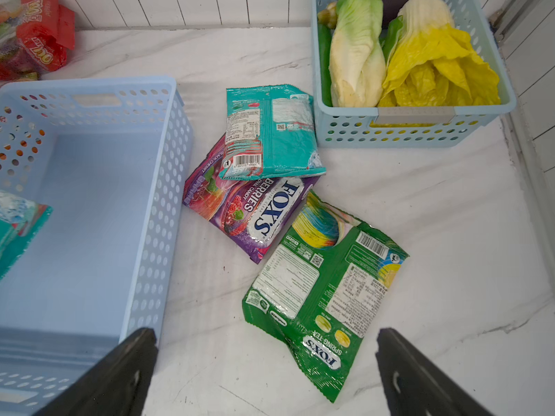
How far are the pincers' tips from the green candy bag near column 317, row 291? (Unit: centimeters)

18.0

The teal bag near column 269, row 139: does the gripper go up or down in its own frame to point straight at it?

up

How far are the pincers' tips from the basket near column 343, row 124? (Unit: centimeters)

26.3

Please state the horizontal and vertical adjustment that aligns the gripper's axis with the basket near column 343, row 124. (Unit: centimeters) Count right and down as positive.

9.5, -4.5

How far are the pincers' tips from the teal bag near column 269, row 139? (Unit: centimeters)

25.3

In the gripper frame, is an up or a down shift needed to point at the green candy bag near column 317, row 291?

down

